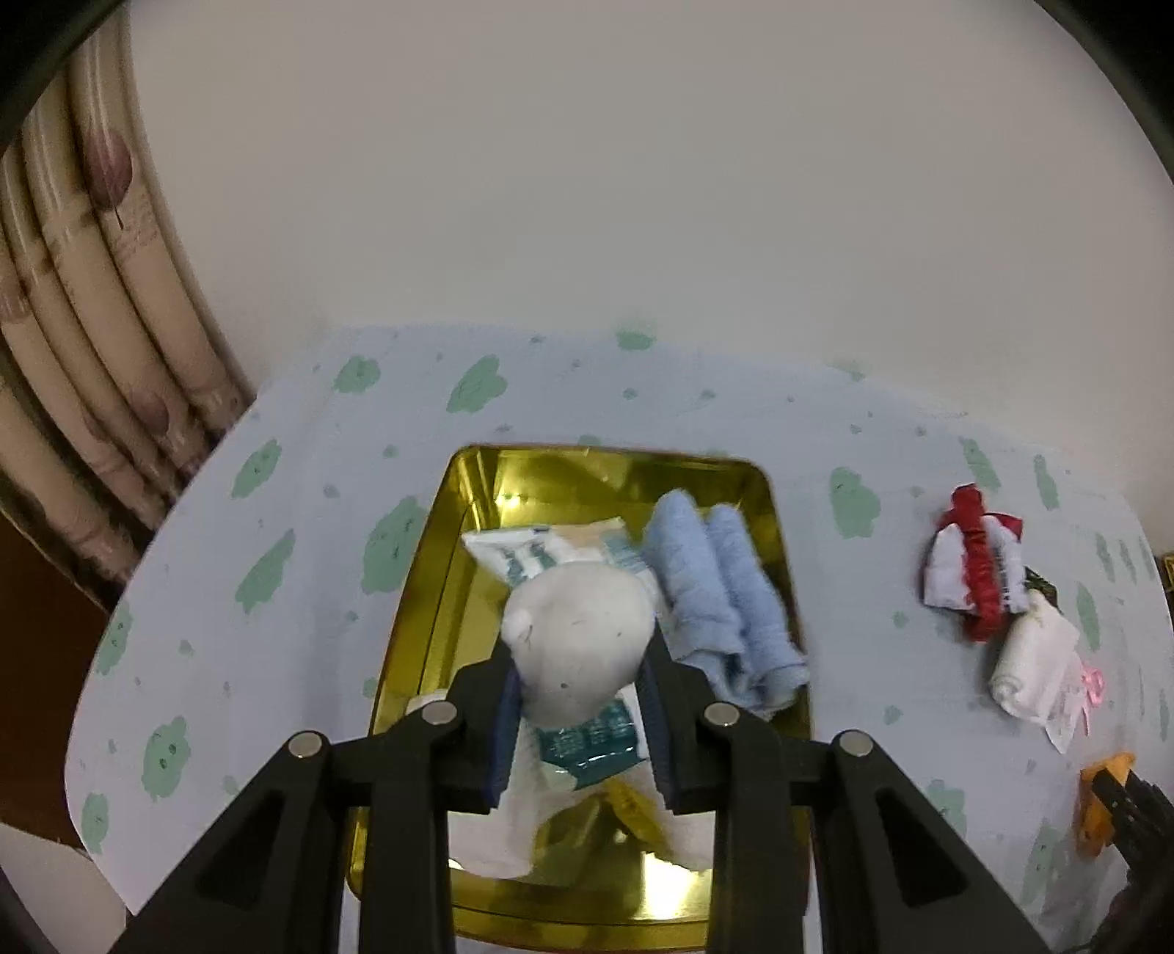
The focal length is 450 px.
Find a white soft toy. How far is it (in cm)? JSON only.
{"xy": [577, 627], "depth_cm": 9.8}
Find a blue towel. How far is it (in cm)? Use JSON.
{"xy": [776, 671], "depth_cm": 15.3}
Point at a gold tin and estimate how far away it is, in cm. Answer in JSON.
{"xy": [593, 892], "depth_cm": 14.7}
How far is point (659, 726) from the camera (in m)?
0.082
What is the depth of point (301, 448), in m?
0.323
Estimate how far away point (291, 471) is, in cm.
30.7
